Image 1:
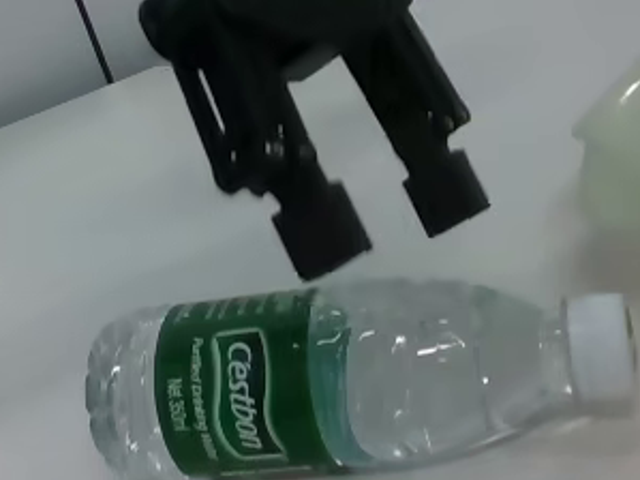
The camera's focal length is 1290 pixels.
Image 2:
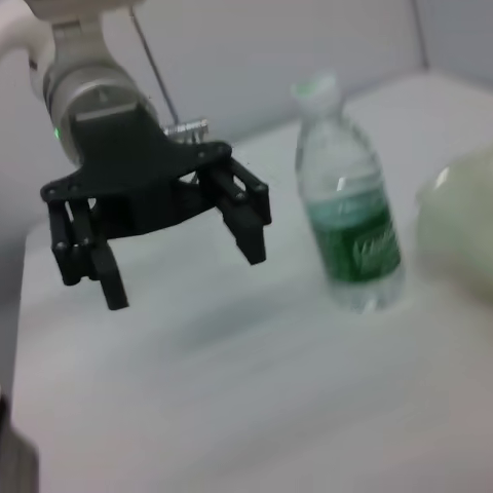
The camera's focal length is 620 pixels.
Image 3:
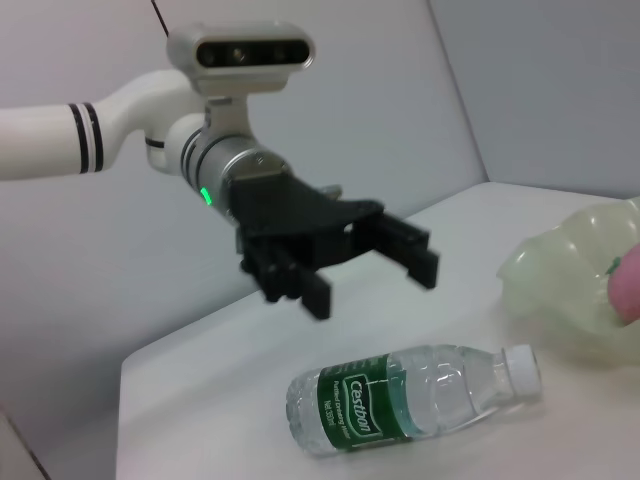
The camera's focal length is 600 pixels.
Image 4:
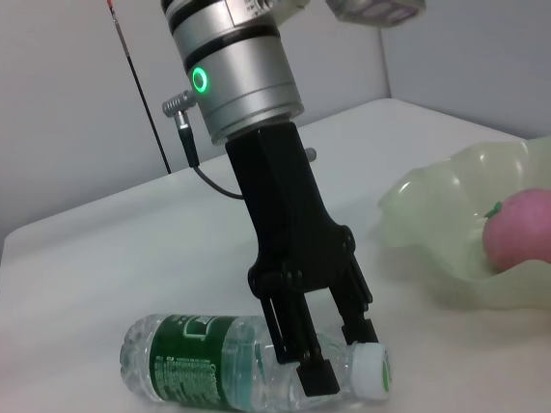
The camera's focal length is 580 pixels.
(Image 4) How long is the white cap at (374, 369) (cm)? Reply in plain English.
3.5 centimetres.

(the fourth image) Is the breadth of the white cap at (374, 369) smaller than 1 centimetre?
No.

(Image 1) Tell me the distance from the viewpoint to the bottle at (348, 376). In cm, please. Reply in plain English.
That's 40.8 centimetres.

